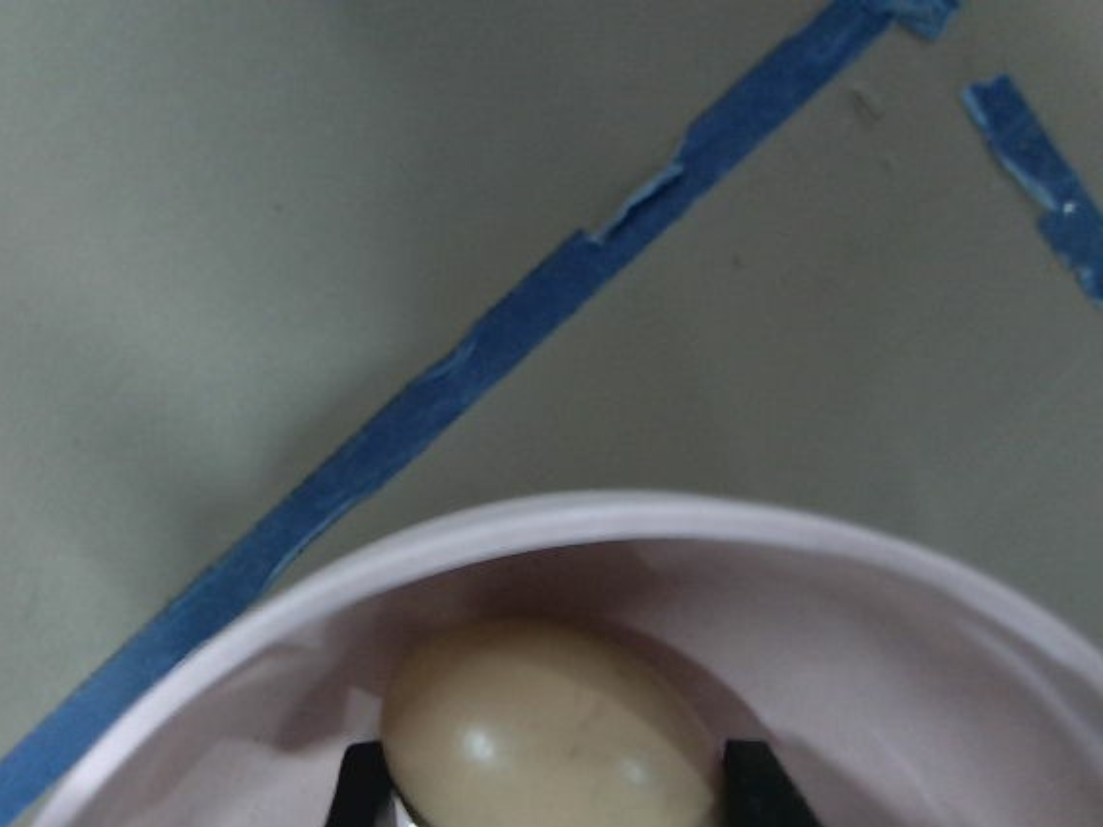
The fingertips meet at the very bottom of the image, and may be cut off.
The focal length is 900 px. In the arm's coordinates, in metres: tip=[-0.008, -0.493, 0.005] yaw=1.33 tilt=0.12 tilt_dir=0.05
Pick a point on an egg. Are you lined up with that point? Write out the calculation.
Egg: pixel (555, 769)
Going straight down, the gripper lands at: (555, 793)
Error right in the image: about -0.003 m
Error up in the image: about 0.021 m
Image right, in the arm's axes = (cos(yaw), sin(yaw)) = (cos(1.33), sin(1.33)) = (0.238, 0.971)
Image up, in the arm's axes = (-sin(yaw), cos(yaw)) = (-0.971, 0.238)
Move = error right * image right + error up * image up = -0.003 * (0.238, 0.971) + 0.021 * (-0.971, 0.238) = (-0.021, 0.002) m
Target = tip + move = (-0.008, -0.493) + (-0.021, 0.002) = (-0.029, -0.491) m
Distance to move = sqrt((-0.021)^2 + 0.002^2) = 0.021 m
Lined up (within 0.02 m)? 0.021 >= 0.02, so no
